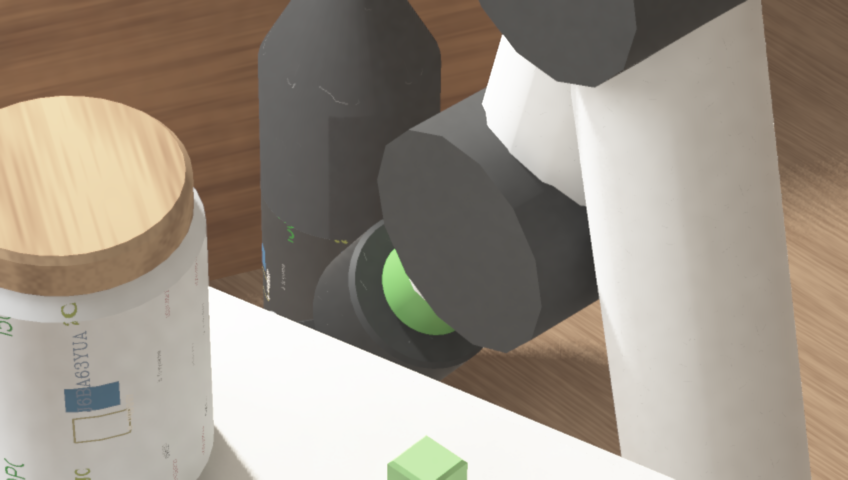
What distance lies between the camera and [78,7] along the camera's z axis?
68.89 inches

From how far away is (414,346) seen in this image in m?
1.39

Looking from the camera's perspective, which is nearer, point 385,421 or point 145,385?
point 145,385

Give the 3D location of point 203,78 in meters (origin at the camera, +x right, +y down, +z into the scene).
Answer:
(-0.114, -0.083, 1.809)

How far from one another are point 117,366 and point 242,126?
869mm

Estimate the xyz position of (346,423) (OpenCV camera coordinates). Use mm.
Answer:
(-23, 55, 1059)

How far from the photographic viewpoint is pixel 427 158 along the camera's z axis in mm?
1268

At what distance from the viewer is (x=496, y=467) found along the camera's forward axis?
1.04 m

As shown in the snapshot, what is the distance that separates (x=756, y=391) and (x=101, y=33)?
61.4 centimetres

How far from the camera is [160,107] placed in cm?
181.1

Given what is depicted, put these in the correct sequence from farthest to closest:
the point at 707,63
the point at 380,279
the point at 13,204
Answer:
1. the point at 380,279
2. the point at 707,63
3. the point at 13,204

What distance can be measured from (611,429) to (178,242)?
0.87m

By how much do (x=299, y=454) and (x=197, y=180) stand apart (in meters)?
0.81

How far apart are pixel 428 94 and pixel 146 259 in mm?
707

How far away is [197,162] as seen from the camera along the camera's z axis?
184.4 cm

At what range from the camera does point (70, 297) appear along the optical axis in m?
0.96

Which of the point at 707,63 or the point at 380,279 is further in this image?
the point at 380,279

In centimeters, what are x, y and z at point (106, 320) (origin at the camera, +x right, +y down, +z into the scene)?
(-8.7, 2.2, 96.3)

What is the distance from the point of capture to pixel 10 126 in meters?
0.99

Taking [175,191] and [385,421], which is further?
[385,421]

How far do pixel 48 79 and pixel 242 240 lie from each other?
171 millimetres

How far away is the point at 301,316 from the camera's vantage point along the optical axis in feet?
5.70

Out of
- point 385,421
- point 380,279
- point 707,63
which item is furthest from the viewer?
point 380,279
